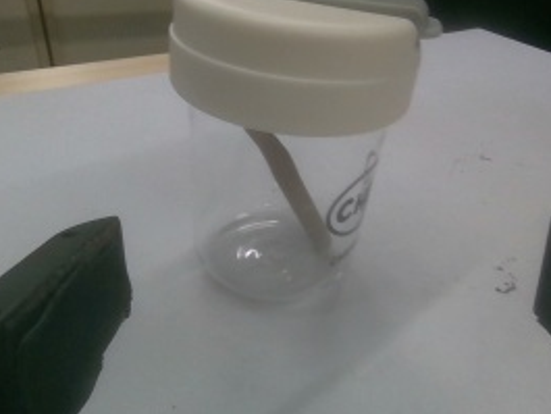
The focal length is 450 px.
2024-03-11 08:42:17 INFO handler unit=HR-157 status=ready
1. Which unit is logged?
The logged unit is HR-157.
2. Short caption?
Lidded clear cup on a white table
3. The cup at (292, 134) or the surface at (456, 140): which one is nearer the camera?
the cup at (292, 134)
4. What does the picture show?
A clear cup with a cream lid and a straw inside stands on a white surface, with dark gripper fingers at the edges.
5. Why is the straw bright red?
The straw isn't red; it's a dull beige-grey.
